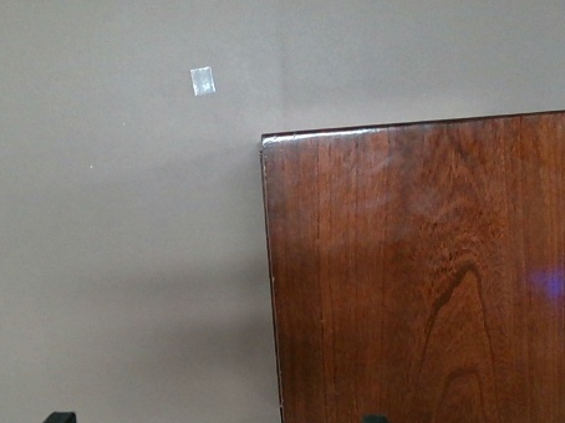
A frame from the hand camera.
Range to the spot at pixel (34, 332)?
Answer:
Approximately 57.6cm.
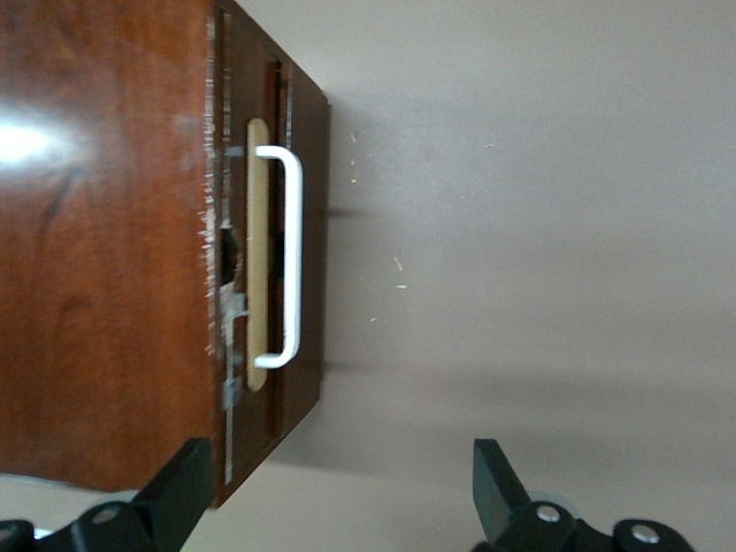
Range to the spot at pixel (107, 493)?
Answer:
Approximately 32.6cm.
